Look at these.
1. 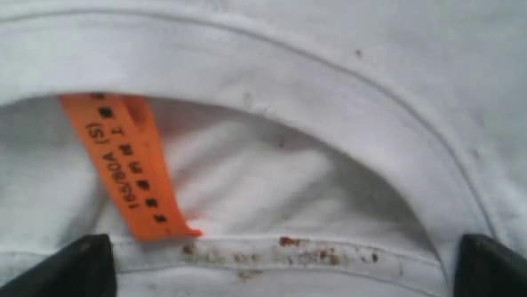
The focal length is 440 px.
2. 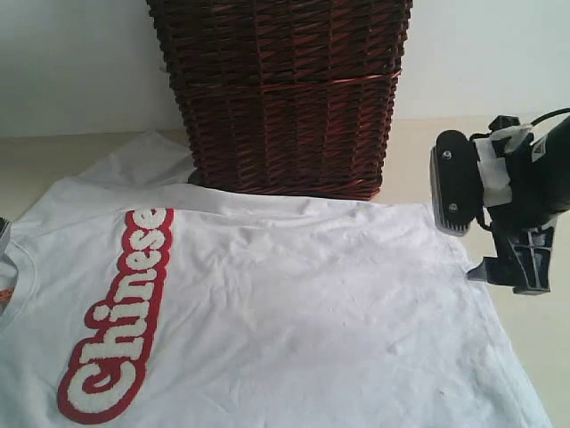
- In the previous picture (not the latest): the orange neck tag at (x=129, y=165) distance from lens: 4.1 inches
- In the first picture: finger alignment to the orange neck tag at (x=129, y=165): 1.5 inches left / 1.2 inches up
